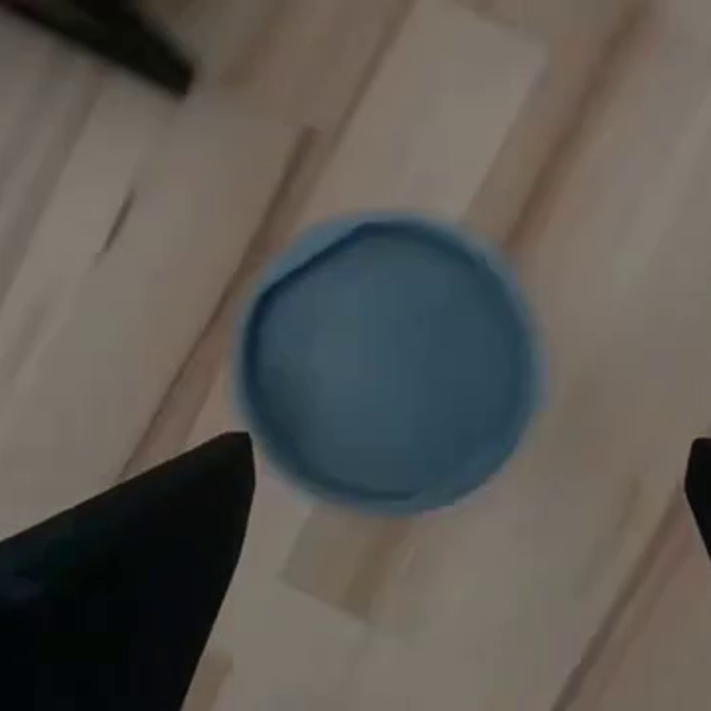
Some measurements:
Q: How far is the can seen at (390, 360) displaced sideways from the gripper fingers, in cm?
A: left by 1.8 cm
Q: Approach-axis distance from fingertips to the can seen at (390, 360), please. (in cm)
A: 3.1 cm
